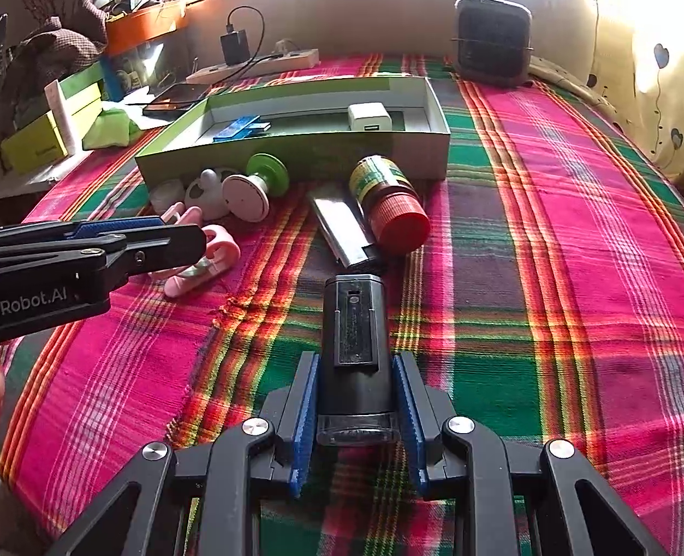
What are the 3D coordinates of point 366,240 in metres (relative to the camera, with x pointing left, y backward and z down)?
(-0.012, -0.167, -0.019)

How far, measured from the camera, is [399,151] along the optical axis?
20.3 cm

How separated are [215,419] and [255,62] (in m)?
0.57

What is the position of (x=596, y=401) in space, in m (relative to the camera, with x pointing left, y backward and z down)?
(-0.106, -0.103, 0.052)

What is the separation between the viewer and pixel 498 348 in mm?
128

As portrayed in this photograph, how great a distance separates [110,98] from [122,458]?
0.77 metres

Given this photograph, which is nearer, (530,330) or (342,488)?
(342,488)

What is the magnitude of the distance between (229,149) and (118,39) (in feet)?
2.01

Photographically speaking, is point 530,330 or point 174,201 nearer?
point 530,330

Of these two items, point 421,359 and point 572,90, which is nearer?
point 421,359

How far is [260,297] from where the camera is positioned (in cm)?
16.1

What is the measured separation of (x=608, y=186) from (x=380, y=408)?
0.26 meters

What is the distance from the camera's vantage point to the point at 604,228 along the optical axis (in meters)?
0.17

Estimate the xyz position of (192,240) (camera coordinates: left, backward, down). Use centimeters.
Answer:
(6.5, -13.6, -1.6)

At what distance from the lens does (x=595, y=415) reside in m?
0.10

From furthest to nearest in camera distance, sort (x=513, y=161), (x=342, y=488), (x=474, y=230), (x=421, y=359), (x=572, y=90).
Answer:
(x=572, y=90) > (x=513, y=161) > (x=474, y=230) > (x=421, y=359) > (x=342, y=488)

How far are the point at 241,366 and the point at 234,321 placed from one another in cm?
2.5

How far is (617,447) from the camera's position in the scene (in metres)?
0.09

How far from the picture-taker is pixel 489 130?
273mm

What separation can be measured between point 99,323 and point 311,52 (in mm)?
557

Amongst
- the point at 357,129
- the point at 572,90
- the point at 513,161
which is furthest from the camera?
the point at 572,90

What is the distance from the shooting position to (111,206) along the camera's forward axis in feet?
0.82

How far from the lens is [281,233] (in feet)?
0.63
